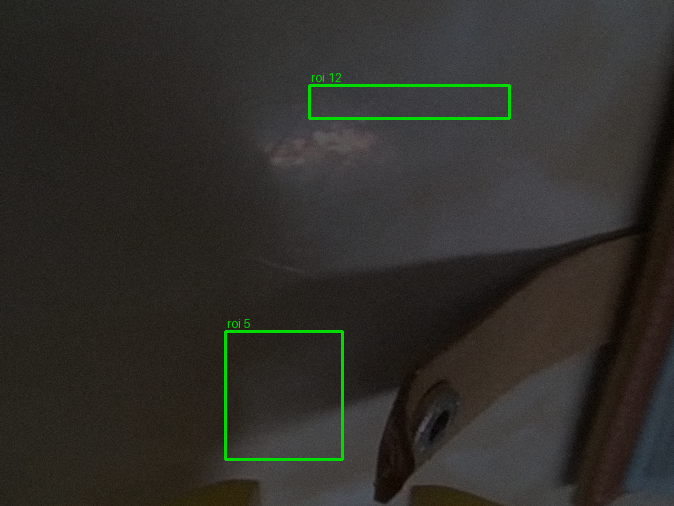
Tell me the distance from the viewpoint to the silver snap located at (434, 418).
approximately 103 mm
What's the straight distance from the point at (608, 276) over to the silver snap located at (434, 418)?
approximately 39 mm
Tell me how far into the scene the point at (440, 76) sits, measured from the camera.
approximately 85 mm
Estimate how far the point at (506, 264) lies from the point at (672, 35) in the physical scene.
approximately 38 mm
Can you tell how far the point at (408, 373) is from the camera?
approximately 109 mm
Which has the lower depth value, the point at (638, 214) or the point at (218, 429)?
the point at (218, 429)
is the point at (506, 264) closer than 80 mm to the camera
no
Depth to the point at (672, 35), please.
approximately 101 mm
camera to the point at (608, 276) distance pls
approximately 118 mm
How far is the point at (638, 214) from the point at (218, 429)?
approximately 72 mm
